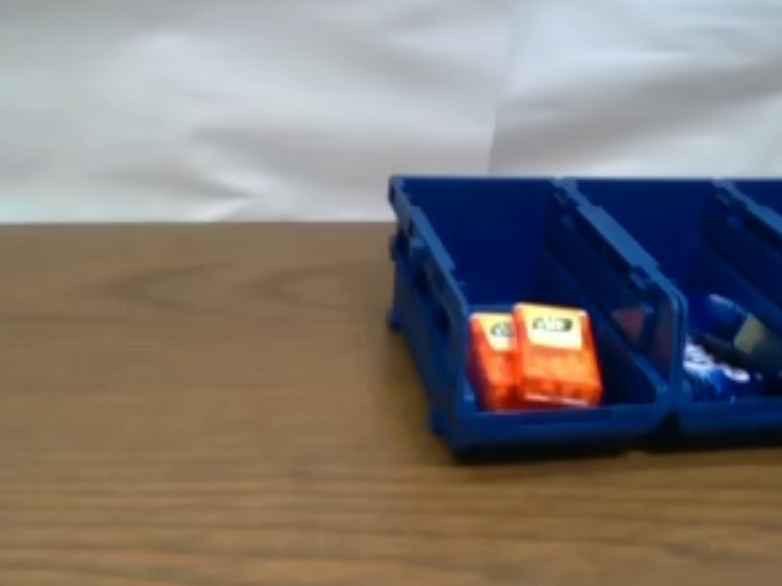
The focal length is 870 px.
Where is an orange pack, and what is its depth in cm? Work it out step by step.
Position in the image: (555, 330)
Endpoints: (518, 358), (593, 353)
Size in the image = √((593 - 518)² + (358 - 353)²) = 75 px
Physical size ≈ 3.5 cm
Depth = focal length · physical size / size in the image = 870 · 3.5 / 75 = 40.6 cm
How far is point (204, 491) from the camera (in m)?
0.373
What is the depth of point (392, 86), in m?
0.570
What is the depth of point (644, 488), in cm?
38.9
